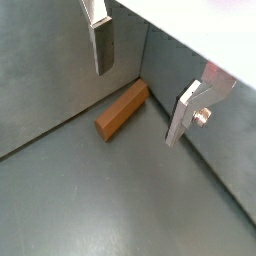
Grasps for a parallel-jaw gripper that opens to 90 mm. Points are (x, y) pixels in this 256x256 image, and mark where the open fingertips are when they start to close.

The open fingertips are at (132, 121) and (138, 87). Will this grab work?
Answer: No

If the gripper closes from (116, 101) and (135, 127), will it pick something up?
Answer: Yes

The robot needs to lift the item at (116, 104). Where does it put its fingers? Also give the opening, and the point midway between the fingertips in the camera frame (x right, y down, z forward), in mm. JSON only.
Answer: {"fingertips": [[123, 90], [148, 116]], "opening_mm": 62, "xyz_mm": [19, -35, 281]}

